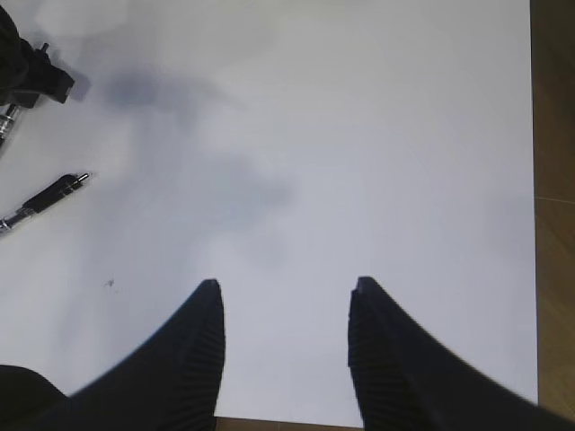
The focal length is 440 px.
Input: how far from the pen at column 70, row 181 are the gripper tips right now
Give it in millimetres. Digits only.
Output: 324
